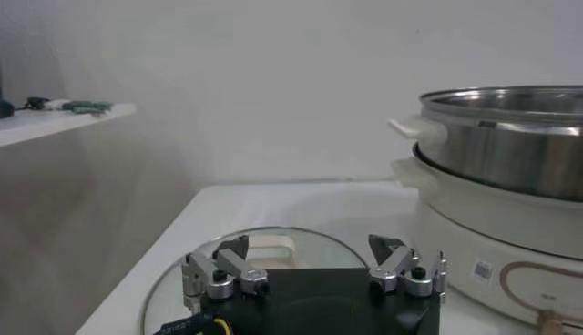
[request] Distance from camera: which is greater, the spot at pixel 313,235 or the spot at pixel 335,54?
[reply] The spot at pixel 335,54
[request] Does the spot at pixel 46,120 or the spot at pixel 36,219 sit farther from the camera?
[reply] The spot at pixel 36,219
[request] distance from camera to the spot at pixel 243,164?
[reply] Approximately 714 mm
[request] how far away is the spot at pixel 126,211 from the camera in this shot
[reply] Approximately 770 mm
[request] How far off is the spot at pixel 46,75 from whoever took this picture?
[reply] Approximately 663 mm
